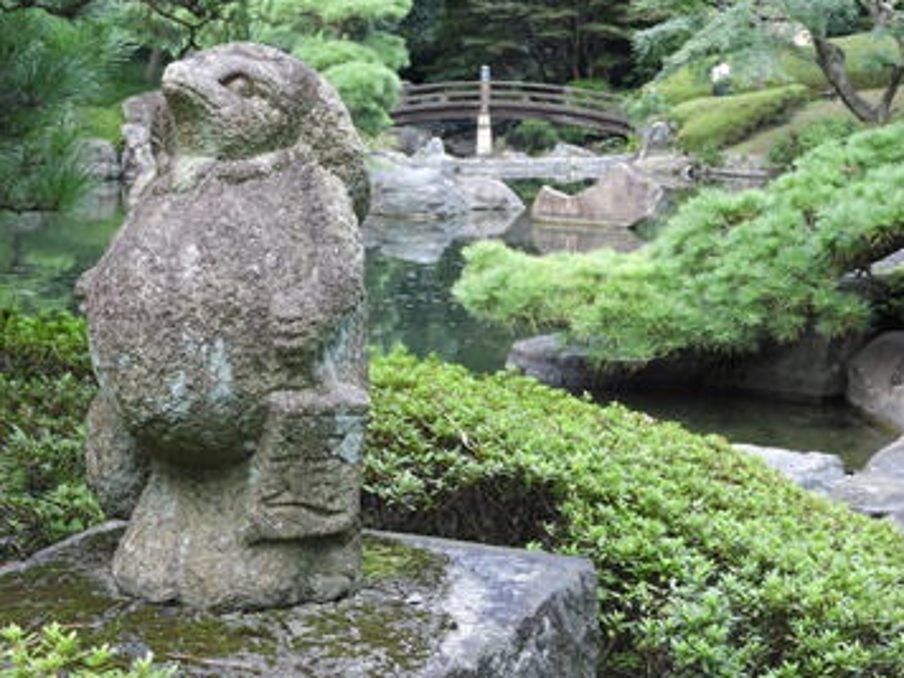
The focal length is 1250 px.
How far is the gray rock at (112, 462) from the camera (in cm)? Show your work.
Edge pixels: (107, 396), (107, 517)
Actual size ~ 28.3 cm
Size in pixels = 517 - 396 = 121 px
Depth = focal length * actual size / size in pixels = 1250 * 28.3 / 121 = 292.4 cm
